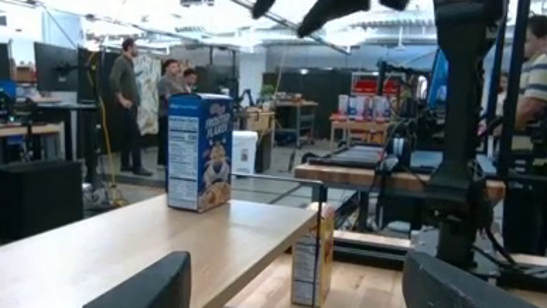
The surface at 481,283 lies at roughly 8.6 cm from the camera.
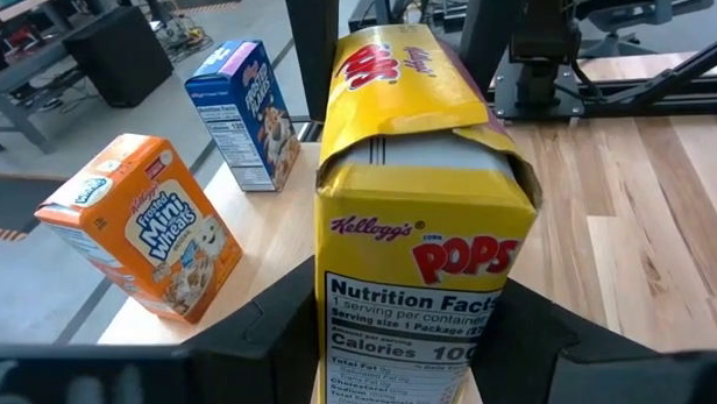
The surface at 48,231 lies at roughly 212.0 cm from the camera.
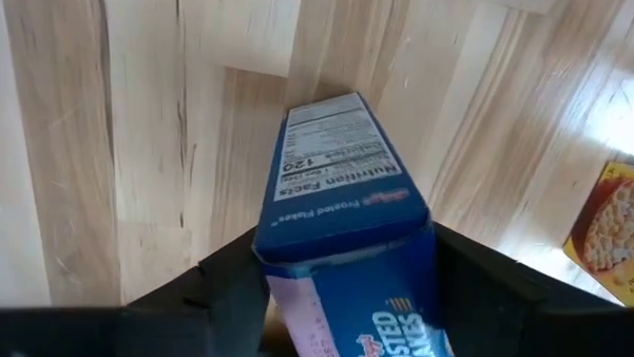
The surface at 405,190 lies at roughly 8.4 cm from the camera.
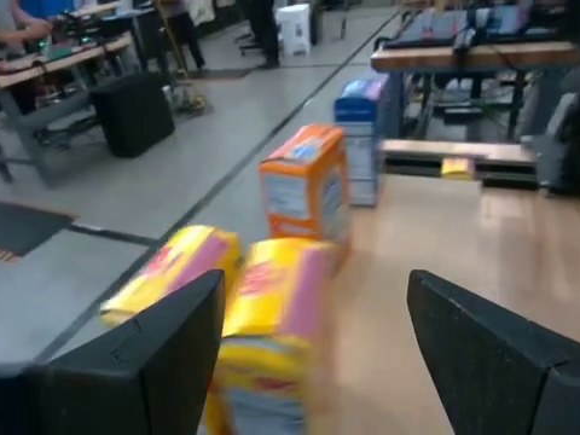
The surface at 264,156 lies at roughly 306.3 cm from the camera.
